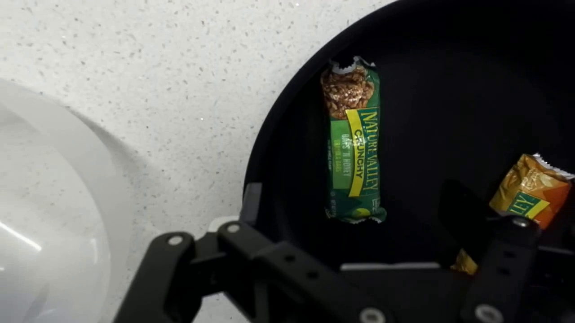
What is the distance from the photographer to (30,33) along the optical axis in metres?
0.236

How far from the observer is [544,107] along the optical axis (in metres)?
0.247

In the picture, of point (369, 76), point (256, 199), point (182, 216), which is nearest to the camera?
point (256, 199)

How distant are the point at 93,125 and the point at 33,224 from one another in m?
0.108

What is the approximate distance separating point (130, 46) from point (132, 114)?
0.050 meters

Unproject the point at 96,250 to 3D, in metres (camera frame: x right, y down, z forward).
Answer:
(-0.172, 0.083, 0.291)

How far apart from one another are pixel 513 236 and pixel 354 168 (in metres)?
0.139

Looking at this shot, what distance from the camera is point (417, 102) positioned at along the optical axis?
24.8cm

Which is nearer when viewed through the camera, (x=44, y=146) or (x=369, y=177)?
(x=369, y=177)

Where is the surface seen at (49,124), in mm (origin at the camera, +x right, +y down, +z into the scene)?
(-138, -19, 187)

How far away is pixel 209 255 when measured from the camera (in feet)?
0.354

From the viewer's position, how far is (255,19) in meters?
0.234

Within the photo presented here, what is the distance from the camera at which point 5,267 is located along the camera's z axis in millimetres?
273

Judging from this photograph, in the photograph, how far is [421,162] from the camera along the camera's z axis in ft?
0.862

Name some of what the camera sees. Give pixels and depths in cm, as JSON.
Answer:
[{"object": "green Nature Valley bar", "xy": [354, 153], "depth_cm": 23.3}, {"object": "orange-brown wrapped bar", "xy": [534, 189], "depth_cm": 24.6}]

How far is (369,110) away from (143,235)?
8.60 inches

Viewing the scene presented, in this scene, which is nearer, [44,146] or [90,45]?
[90,45]

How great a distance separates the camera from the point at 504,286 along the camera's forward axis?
0.077m
